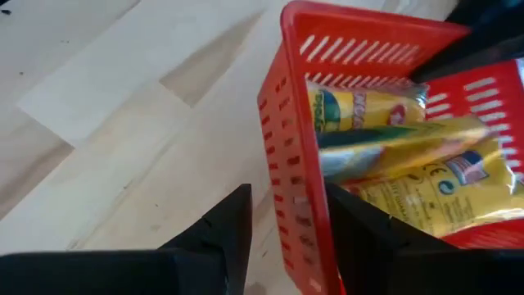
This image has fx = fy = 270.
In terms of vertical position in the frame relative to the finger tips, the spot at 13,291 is further down.
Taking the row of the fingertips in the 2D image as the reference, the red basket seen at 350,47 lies above it.
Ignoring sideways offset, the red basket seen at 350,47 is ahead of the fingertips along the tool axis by 0.029 m.
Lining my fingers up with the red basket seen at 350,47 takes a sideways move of 0.026 m right.
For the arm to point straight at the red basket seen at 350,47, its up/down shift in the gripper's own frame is 0.056 m up.
